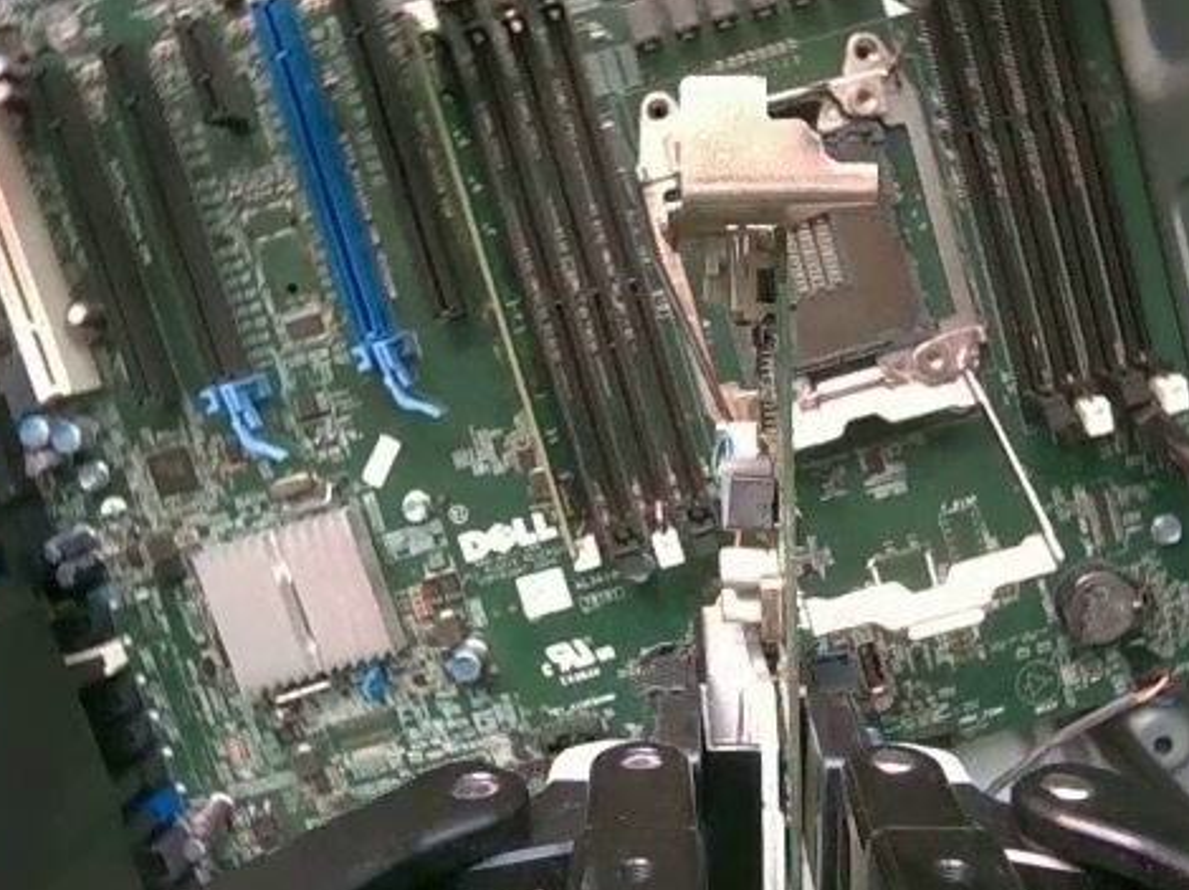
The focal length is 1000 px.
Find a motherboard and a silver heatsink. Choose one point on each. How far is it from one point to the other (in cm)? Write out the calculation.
Motherboard: at (519, 233), depth: about 25.8 cm
Silver heatsink: at (299, 605), depth: about 26.4 cm
Offset in the image plane: about 11.5 cm
Depth offset = 26.4 - 25.8 = 0.6 cm
Distance = sqrt(offset in the image plane^2 + depth offset^2) = sqrt(11.5^2 + 0.6^2) = 11.5 cm
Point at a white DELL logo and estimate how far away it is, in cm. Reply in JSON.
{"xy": [535, 529], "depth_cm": 27.2}
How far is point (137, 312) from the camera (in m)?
0.259
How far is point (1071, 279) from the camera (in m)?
0.263
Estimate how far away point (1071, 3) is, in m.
0.258
